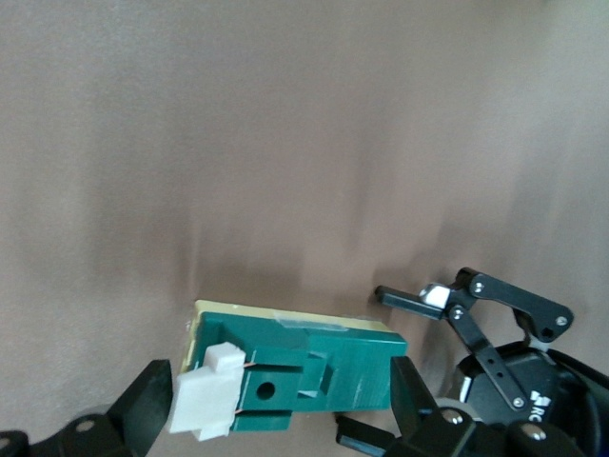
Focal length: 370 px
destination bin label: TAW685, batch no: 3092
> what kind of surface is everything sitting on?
a plain, shiny greyish-brown surface
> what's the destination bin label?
TAW685
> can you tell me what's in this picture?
a green plastic part with a white piece on its front and a pale yellow edge sits on a greyish-brown surface, with black robotic gripper parts around it.
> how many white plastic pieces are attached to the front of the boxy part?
there is one white piece.
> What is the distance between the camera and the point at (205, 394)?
~0.146m
